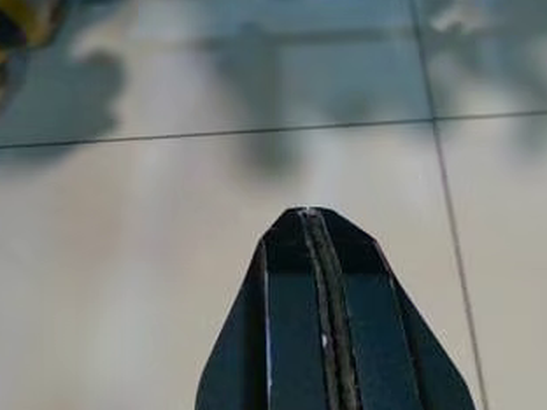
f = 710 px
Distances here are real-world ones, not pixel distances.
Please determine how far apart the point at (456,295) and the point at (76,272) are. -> I'd say 44.6 centimetres.
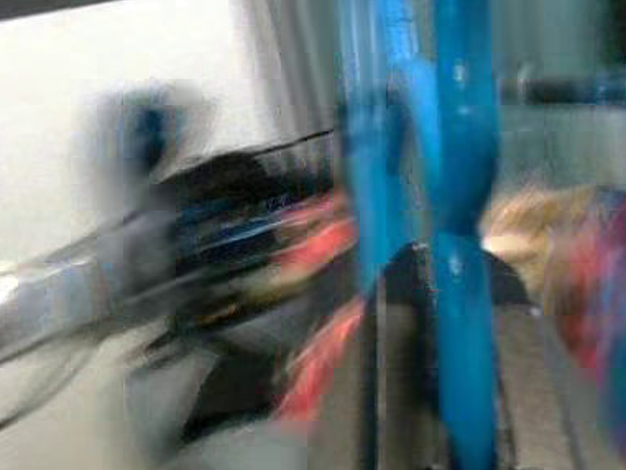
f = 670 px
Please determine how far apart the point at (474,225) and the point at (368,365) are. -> I'd say 2.0 centimetres.
